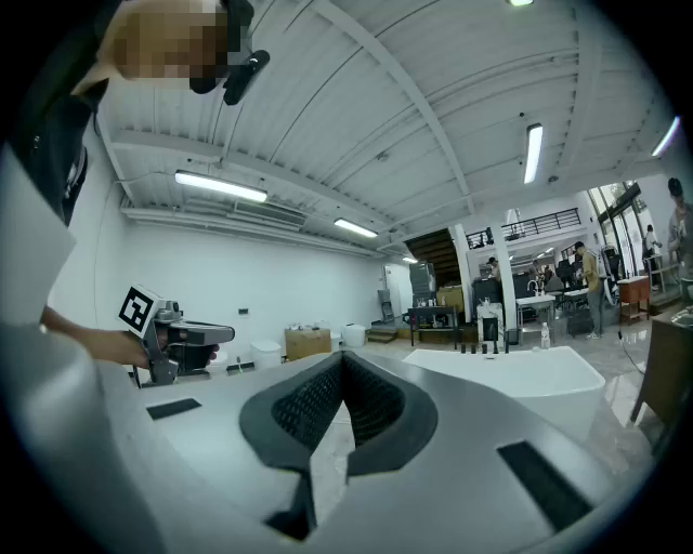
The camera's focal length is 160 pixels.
Report the depth value at pixel 329,188. Measure in meters. Digits only.
=> 2.41
Measure how far pixel 329,188 and pixel 392,179 are from each other. Measure in meters. Digits only.
=> 0.99
Between pixel 422,157 and pixel 392,179, which is further from where the shot was taken?
=> pixel 392,179
